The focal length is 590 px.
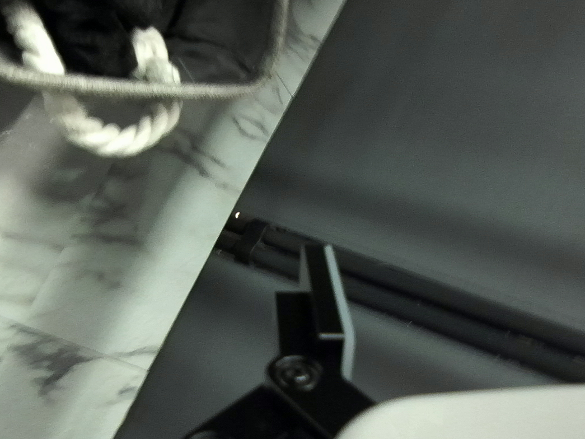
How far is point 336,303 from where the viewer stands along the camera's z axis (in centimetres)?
11.8

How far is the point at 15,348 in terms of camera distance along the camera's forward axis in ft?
1.34

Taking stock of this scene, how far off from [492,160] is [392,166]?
0.293ft

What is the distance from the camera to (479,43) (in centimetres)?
58.2

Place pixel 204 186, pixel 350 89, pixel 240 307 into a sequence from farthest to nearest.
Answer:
pixel 350 89, pixel 240 307, pixel 204 186

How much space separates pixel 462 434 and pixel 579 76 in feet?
1.75

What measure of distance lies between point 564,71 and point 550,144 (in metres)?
0.07

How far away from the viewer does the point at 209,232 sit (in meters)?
0.56

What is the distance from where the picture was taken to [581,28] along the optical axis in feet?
1.79

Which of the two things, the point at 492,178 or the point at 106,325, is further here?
the point at 492,178

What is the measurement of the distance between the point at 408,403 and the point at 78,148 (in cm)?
38.0

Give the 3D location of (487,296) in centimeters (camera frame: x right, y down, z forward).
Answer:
(15.9, 6.4, 49.6)

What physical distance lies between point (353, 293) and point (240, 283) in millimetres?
116

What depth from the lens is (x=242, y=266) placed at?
58.4cm

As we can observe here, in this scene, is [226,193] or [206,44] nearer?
[206,44]

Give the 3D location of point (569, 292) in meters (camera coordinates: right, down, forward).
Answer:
(0.214, 0.057, 0.474)

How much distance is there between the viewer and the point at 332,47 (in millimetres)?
641

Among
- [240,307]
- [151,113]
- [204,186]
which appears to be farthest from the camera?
[240,307]

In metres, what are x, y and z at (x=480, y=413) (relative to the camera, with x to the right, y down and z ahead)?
(0.023, 0.024, 0.075)

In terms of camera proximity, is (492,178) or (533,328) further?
(492,178)

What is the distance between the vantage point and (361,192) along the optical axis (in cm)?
57.9

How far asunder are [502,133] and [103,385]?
413 mm

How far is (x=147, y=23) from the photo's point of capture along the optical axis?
33.8 cm
